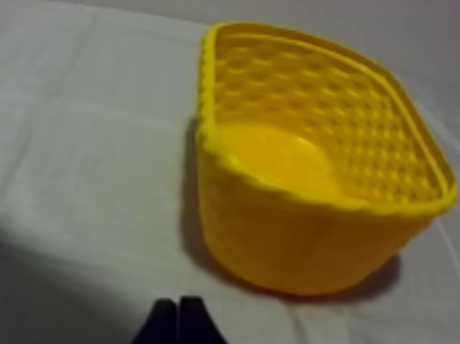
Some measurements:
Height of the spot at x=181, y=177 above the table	0.000 meters
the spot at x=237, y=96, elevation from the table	0.032 meters
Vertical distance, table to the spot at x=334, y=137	0.020 meters
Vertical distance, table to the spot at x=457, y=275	0.000 meters
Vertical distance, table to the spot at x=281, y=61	0.070 meters
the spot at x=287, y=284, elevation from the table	0.018 meters
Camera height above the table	0.254 meters
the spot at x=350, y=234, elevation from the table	0.081 meters
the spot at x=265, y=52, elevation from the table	0.077 meters
